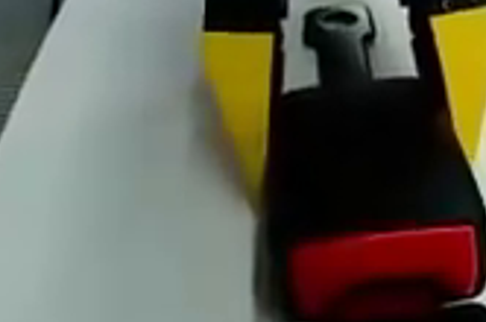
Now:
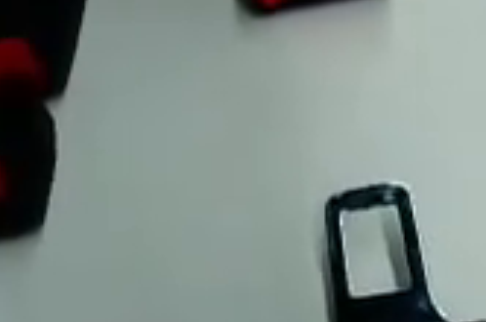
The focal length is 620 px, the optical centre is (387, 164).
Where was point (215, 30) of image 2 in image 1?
out of view
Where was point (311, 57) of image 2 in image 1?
out of view
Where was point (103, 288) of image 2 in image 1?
out of view
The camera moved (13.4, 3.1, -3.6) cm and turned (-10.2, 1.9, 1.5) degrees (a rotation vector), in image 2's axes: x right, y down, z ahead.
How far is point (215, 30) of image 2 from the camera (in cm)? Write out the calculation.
In image 1: out of view, so can't triangulate
Depth by eye ≈ 21.4 cm
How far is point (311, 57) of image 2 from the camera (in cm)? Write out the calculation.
In image 1: out of view, so can't triangulate
Depth by eye ≈ 20.2 cm
